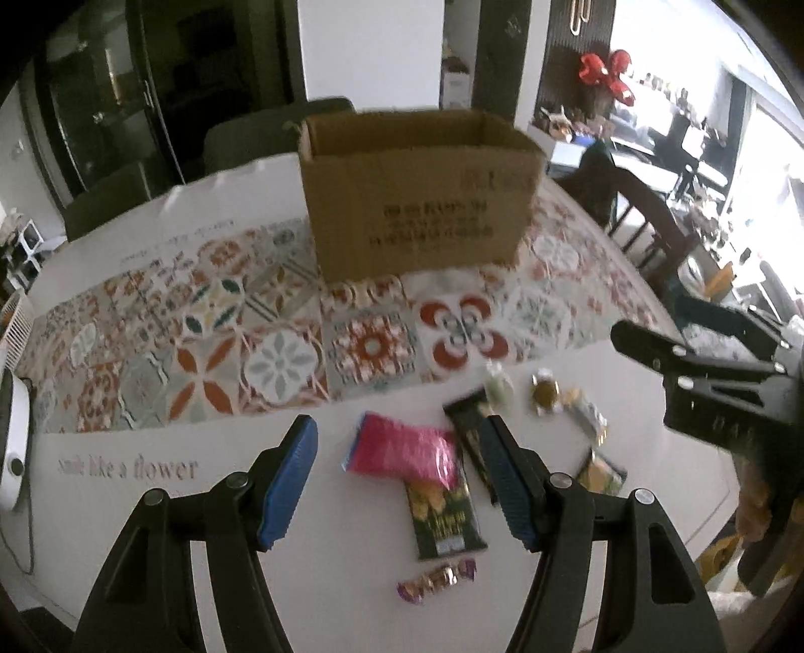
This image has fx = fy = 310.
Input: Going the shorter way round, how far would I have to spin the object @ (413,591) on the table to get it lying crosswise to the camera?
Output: 25 deg
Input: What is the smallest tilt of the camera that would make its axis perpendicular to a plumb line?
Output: 54 deg
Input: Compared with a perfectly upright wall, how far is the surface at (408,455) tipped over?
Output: 79 deg
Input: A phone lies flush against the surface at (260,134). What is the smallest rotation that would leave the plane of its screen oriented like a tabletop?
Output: 61 deg
